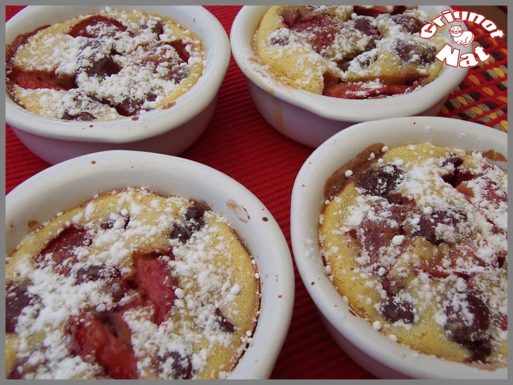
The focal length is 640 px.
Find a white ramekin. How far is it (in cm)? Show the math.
Location: (180, 183)
Edges: (50, 167), (293, 287)
Size in the image = √((293 - 50)² + (287 - 167)²) = 271 px
Real size ≈ 10.6 cm
Distance from the camera = focal length × real size / size in the image = 640 × 10.6 / 271 = 25.0 cm
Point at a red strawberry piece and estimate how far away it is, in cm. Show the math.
Location: (103, 348)
Edges: (75, 323), (137, 377)
Size in the image = √((137 - 75)² + (377 - 323)²) = 82 px
Real size ≈ 2.8 cm
Distance from the camera = focal length × real size / size in the image = 640 × 2.8 / 82 = 21.9 cm
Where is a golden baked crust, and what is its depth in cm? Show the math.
Location: (129, 293)
Edges: (7, 301), (258, 280)
Size in the image = √((258 - 7)² + (301 - 280)²) = 252 px
Real size ≈ 9.1 cm
Distance from the camera = focal length × real size / size in the image = 640 × 9.1 / 252 = 23.1 cm
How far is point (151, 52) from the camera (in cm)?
31.1
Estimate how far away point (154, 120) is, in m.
0.28
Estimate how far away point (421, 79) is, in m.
0.30
